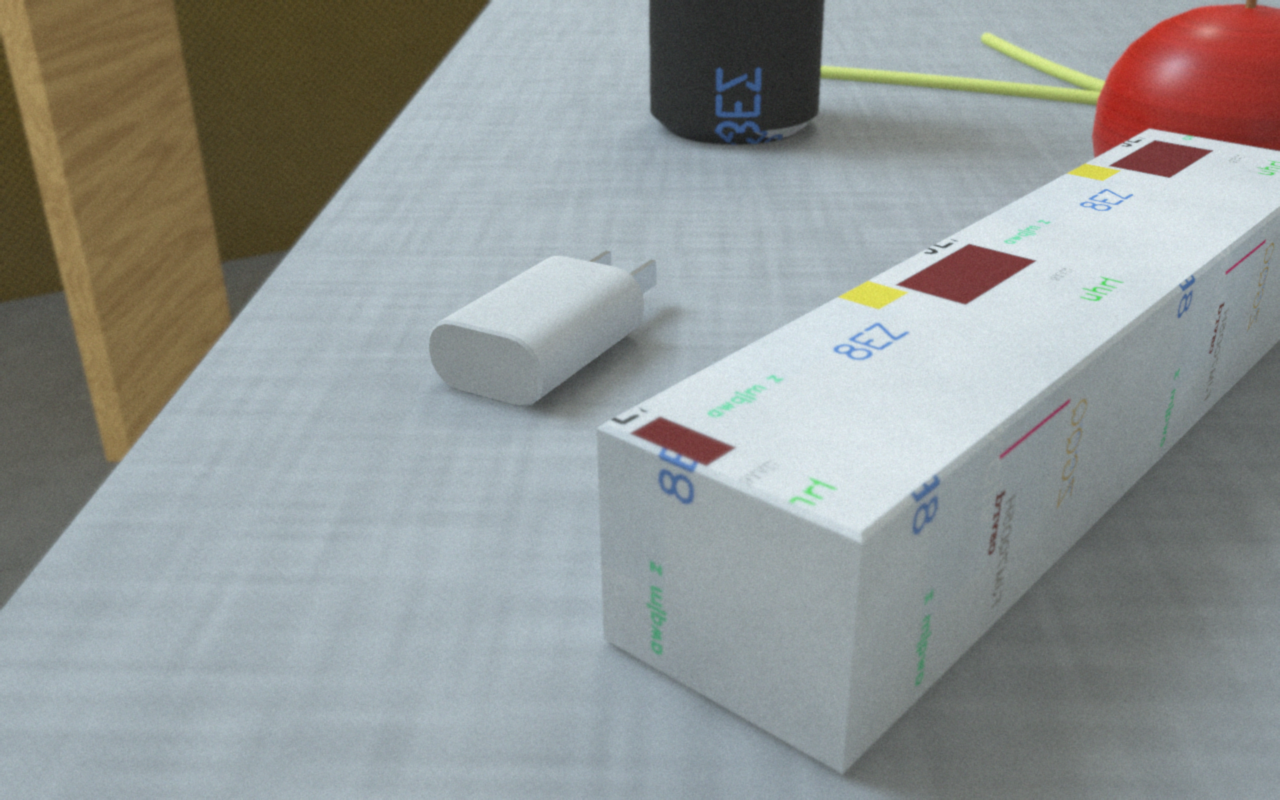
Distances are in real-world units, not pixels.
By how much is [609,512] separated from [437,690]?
3.7 centimetres

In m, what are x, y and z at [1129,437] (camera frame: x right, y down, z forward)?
(0.085, 0.007, 0.216)

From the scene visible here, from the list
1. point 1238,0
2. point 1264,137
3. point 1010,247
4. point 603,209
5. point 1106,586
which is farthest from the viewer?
point 1238,0

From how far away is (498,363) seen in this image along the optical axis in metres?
0.256

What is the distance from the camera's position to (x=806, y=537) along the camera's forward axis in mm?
153

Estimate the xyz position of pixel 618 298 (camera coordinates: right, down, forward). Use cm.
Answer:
(-0.5, -2.2, 27.5)

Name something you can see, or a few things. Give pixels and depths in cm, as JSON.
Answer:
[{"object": "plug", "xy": [539, 327], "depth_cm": 25.6}]

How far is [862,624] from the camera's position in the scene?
15.5cm

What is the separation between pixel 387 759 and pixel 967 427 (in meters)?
0.091

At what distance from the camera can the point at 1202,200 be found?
0.252 meters

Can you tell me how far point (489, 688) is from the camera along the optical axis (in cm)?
18.2

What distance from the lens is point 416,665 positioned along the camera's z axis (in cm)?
18.6

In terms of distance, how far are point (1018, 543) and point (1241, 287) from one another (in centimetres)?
9.1

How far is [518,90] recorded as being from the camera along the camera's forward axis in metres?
0.497

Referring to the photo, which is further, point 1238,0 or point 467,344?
point 1238,0

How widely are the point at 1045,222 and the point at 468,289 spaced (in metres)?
0.143

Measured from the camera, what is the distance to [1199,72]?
11.87 inches

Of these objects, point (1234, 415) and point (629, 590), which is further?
point (1234, 415)
